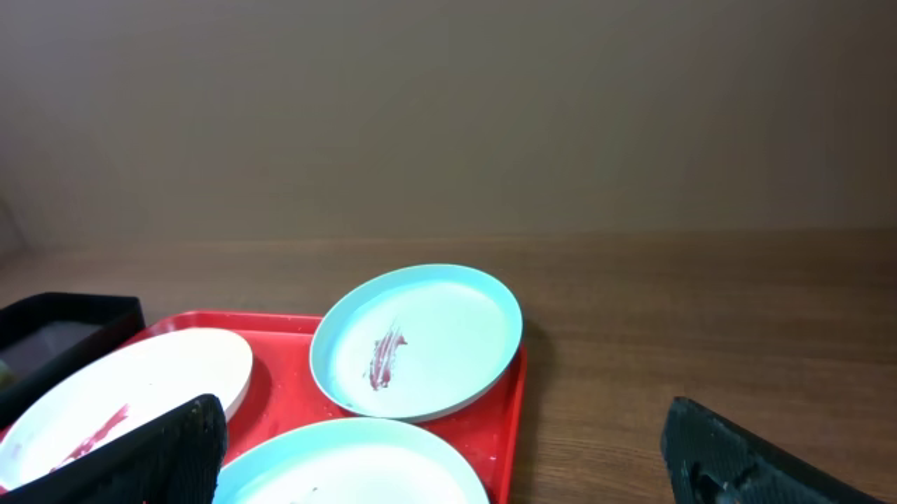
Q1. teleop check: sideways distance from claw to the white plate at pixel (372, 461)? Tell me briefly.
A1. 48mm to the left, approximately.

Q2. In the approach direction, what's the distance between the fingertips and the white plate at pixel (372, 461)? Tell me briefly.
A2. 140mm along the approach axis.

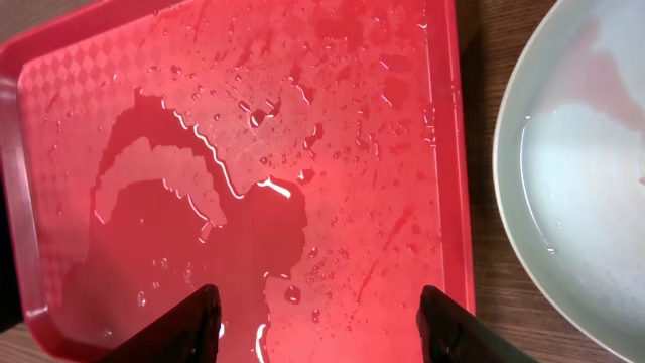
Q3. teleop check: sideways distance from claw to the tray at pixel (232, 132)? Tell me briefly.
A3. 60mm to the left, approximately.

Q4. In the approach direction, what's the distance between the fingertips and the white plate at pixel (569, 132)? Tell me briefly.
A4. 65mm along the approach axis.

